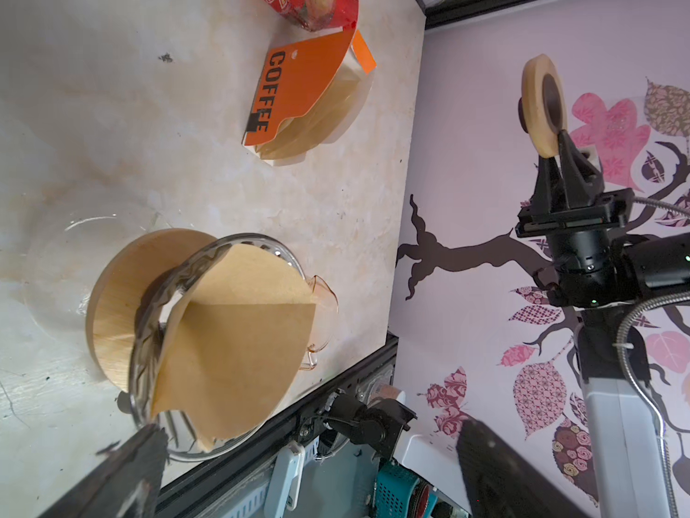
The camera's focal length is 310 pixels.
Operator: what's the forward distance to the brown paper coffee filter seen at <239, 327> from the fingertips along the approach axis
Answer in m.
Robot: About 0.099 metres.
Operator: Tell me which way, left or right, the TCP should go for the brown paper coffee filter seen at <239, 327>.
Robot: That's left.
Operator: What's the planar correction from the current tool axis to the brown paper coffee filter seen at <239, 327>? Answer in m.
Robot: The gripper should go 0.043 metres left and 0.034 metres down.
